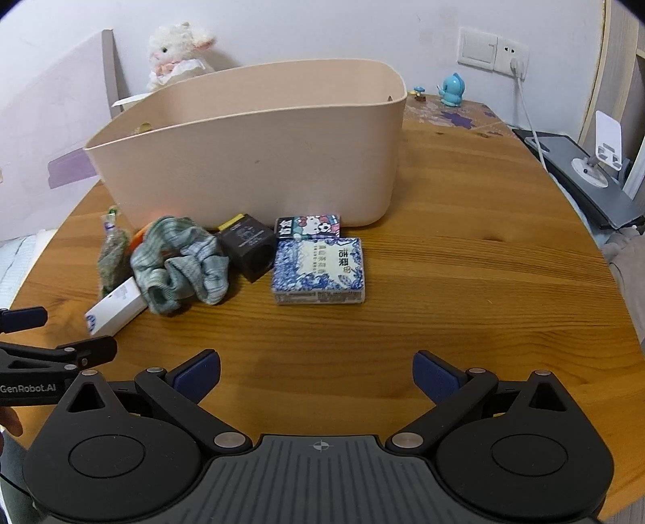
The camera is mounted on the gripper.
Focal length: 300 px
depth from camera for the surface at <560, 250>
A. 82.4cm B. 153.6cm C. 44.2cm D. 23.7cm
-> D.
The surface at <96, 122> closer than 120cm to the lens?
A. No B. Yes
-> B.
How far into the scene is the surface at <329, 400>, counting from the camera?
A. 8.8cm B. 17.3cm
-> B.
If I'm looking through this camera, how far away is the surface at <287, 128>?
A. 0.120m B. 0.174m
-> B.
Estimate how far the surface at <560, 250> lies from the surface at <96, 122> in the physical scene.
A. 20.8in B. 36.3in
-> B.
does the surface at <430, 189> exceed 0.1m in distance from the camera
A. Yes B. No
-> A.
